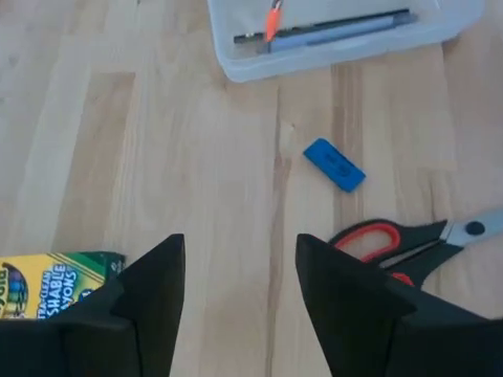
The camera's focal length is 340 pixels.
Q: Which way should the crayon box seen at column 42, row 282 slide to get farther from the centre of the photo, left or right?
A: left
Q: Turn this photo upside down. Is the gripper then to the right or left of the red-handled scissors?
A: right
